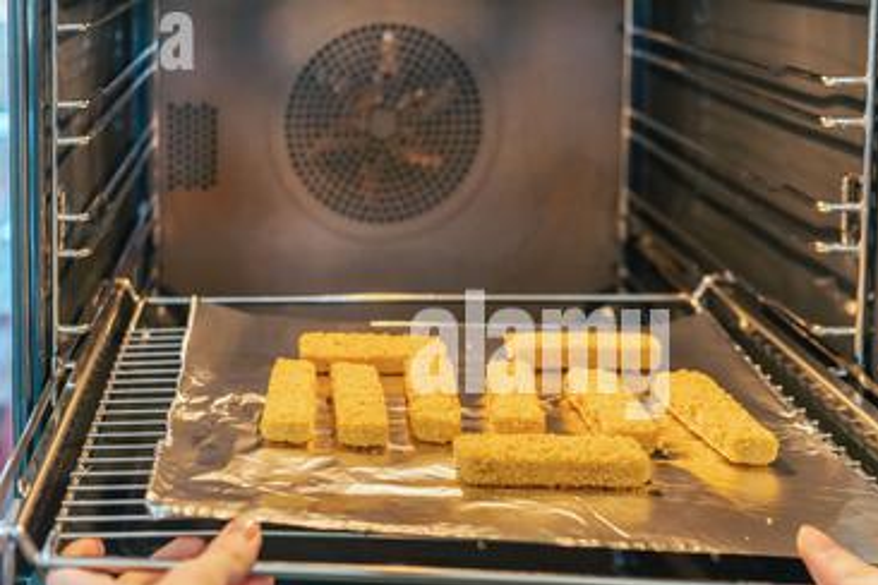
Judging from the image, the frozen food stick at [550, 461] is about 0.11 m long.
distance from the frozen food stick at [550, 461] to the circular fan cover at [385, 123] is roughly 0.59 m
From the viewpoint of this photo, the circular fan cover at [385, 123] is 2.08 m away.
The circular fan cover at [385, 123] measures 0.15 m across.
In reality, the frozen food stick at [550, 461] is 0.03 m wide.
